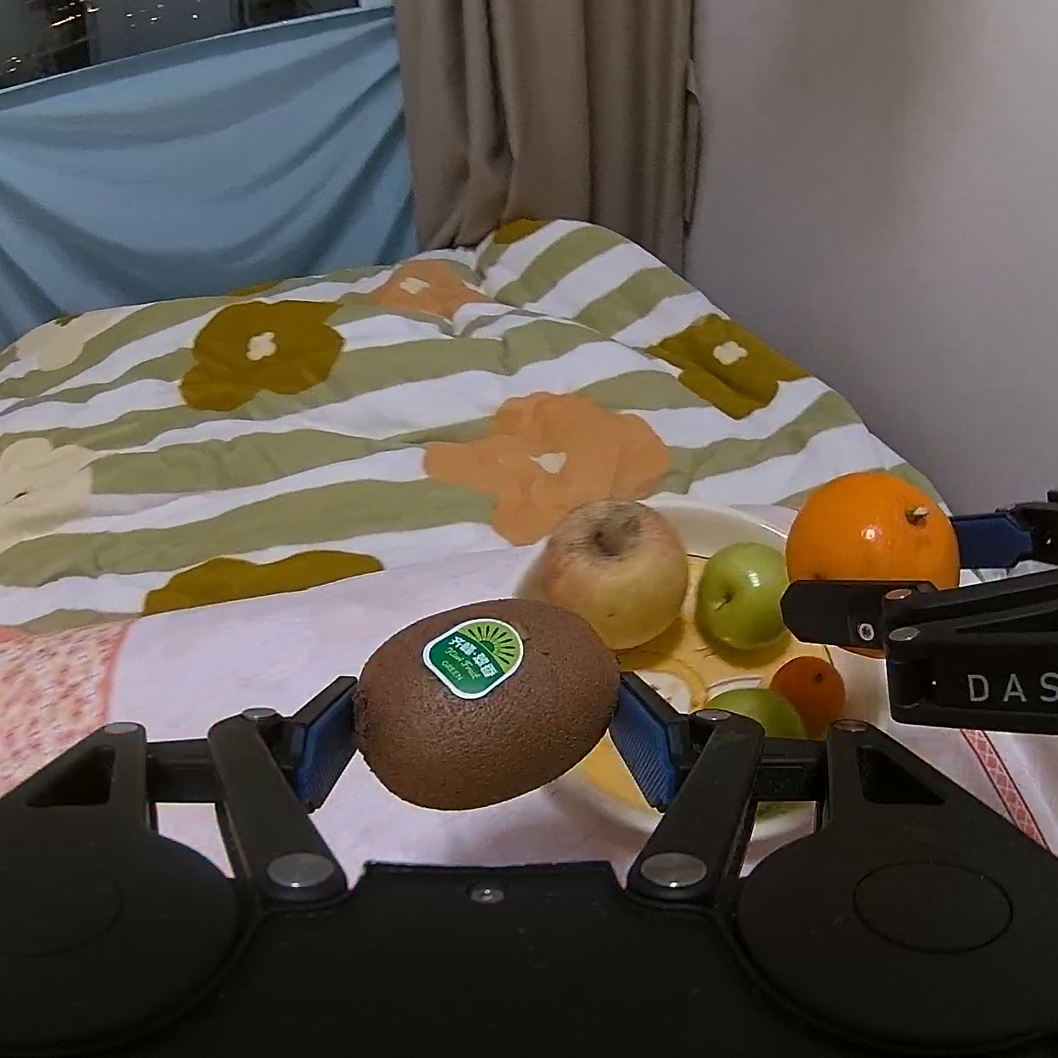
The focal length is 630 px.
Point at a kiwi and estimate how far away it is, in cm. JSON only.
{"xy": [439, 749], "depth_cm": 12.2}
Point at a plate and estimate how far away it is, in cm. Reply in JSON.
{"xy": [684, 669], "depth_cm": 30.4}
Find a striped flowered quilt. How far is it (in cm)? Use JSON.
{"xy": [284, 436], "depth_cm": 74.9}
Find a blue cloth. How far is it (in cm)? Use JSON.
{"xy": [251, 156], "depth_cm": 110.9}
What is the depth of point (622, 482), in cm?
69.2
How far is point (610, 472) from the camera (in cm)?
69.7
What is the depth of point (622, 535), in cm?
28.6
